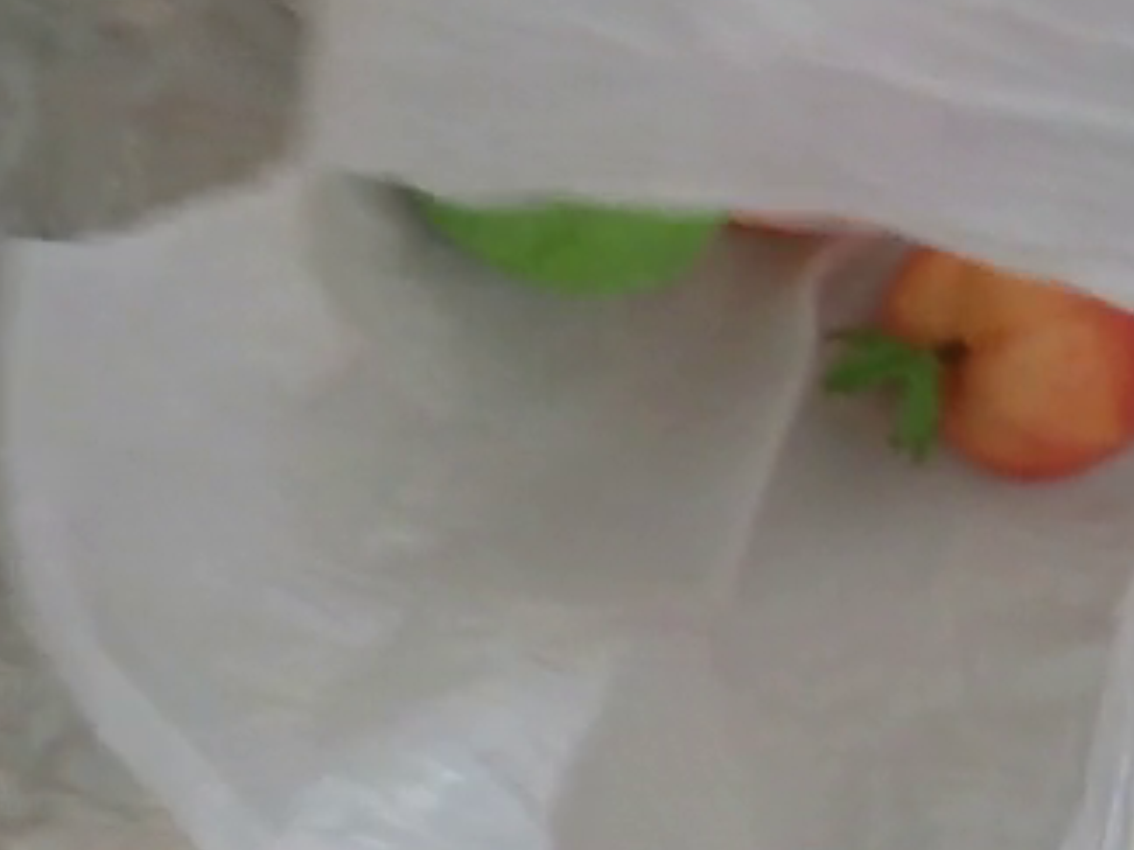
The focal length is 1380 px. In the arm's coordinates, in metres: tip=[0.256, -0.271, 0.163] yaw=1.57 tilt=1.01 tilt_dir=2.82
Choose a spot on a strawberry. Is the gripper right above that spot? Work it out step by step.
Strawberry: at (1037, 376)
Going straight down, the gripper lands at: (126, 814)
Gap right in the picture ≈ 0.154 m
Gap up in the picture ≈ 0.079 m
Picture right, in the arm's axes = (cos(yaw), sin(yaw)) = (cos(1.57), sin(1.57)) = (0.001, 1.000)
Picture up, in the arm's axes = (-sin(yaw), cos(yaw)) = (-1.000, 0.001)
Move = gap right × picture right + gap up × picture up = 0.154 × (0.001, 1.000) + 0.079 × (-1.000, 0.001) = (-0.079, 0.154) m
New position = tip + move = (0.256, -0.271) + (-0.079, 0.154) = (0.177, -0.117) m
Distance to move = √((-0.079)² + 0.154²) = 0.173 m
Lined up (within 0.02 m)? 0.173 ≥ 0.02, so no
